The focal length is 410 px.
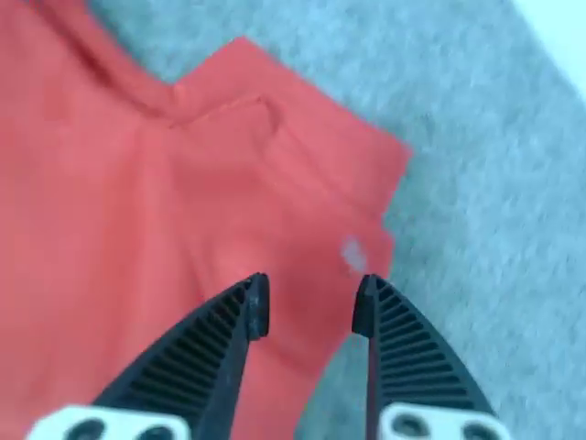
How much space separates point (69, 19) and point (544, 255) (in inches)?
10.93

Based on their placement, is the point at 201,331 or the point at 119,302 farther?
the point at 119,302

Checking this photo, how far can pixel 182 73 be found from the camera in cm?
18.2

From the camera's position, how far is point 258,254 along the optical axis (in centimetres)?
19.3

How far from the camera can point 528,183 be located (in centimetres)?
24.5

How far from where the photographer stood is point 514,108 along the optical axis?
239 mm

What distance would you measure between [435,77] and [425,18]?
31 mm

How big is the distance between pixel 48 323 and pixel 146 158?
3.07 inches

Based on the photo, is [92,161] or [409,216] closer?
[92,161]

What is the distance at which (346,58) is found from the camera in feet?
0.673

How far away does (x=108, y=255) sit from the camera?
177 mm

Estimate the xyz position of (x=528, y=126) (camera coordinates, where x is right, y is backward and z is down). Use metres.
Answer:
(0.139, -0.243, -0.052)

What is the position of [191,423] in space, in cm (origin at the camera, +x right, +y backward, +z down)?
(-1.8, -7.6, 3.8)

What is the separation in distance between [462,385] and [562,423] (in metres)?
0.251

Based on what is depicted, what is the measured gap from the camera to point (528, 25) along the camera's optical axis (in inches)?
9.37

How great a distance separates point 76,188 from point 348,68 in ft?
0.447

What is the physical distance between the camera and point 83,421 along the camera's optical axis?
0.071 m

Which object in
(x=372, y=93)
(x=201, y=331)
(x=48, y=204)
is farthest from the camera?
(x=372, y=93)

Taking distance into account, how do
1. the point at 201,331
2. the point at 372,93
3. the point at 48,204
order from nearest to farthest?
1. the point at 201,331
2. the point at 48,204
3. the point at 372,93

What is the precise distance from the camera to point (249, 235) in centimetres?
19.3

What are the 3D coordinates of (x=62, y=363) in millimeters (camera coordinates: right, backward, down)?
(-93, -173, 61)

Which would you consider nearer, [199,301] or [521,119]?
[199,301]

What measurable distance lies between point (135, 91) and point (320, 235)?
0.104 meters
